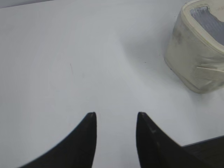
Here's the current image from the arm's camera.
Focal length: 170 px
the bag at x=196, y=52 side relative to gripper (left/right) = Right
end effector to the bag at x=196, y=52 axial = 22.1 cm
